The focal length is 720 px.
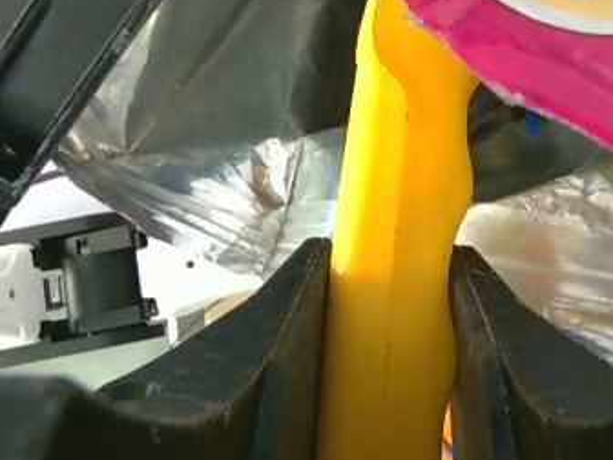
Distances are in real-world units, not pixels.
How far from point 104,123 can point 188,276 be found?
28.3 centimetres

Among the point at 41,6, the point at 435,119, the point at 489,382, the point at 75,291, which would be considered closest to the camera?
the point at 489,382

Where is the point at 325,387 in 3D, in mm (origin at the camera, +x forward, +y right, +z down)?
(120, 3, 25)

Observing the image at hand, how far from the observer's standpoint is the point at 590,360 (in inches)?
3.22

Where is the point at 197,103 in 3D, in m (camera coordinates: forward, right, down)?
(0.215, -0.031, -0.038)

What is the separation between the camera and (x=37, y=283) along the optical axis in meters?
0.500

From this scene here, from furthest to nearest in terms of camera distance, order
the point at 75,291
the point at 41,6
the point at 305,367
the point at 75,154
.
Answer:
the point at 75,291, the point at 75,154, the point at 41,6, the point at 305,367

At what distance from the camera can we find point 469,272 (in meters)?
0.118

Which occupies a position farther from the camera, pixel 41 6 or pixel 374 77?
pixel 41 6

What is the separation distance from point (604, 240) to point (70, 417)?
0.137 metres

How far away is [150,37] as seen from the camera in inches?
8.38

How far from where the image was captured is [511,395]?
2.86 inches

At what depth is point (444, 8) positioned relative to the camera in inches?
4.46

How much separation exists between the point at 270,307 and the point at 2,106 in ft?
0.469

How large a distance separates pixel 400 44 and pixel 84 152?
0.437ft

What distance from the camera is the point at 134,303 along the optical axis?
0.512 metres

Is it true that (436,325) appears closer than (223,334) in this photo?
No

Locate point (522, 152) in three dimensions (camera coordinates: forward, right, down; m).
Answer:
(0.156, 0.048, -0.017)

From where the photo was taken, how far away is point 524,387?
0.235ft

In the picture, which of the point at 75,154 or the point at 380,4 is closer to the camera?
the point at 380,4

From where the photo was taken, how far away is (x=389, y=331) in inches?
4.68

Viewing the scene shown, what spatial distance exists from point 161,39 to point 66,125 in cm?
3.6
